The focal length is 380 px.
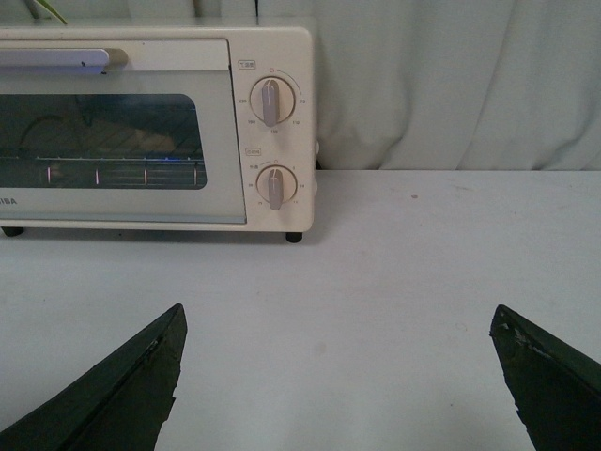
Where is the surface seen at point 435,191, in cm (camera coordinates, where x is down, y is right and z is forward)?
(-5.2, 18.0, 50.2)

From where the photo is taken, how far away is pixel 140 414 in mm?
77

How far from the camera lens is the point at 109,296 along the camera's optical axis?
12.97 inches

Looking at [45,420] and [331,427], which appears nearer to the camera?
[45,420]

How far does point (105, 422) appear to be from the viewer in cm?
6.5

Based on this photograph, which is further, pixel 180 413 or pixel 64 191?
pixel 64 191

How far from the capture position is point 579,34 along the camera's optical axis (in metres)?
0.435

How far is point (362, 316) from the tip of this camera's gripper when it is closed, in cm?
21.8

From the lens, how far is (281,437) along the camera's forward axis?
22.3cm

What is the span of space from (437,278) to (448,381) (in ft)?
0.371

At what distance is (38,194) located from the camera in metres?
0.358

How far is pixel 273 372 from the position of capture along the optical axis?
0.262 metres

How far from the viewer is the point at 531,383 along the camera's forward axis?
8.4 cm

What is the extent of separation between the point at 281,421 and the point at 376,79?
0.405 m

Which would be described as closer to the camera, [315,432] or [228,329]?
[315,432]

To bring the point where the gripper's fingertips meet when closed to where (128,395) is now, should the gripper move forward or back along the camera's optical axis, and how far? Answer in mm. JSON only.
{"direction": "back", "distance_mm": 29}

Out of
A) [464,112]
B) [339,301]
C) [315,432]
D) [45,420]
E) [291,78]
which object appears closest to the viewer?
[45,420]

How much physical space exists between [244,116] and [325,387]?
0.705ft

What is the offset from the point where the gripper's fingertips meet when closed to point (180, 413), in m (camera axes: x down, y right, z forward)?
(0.094, -0.084, 0.135)

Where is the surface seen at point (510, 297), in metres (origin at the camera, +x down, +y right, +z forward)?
(0.059, 0.184, 0.327)

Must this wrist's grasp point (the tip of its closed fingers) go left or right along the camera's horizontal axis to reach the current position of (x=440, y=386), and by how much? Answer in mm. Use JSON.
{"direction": "right", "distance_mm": 87}

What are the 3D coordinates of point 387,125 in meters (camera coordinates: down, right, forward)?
(-0.143, 0.118, 0.510)

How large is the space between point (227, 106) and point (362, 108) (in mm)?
248

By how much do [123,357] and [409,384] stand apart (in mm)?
223

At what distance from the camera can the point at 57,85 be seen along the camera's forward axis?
296 millimetres

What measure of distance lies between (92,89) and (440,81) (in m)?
0.391

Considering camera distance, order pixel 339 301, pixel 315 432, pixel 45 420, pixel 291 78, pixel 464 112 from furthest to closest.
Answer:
pixel 464 112 > pixel 339 301 > pixel 291 78 > pixel 315 432 > pixel 45 420
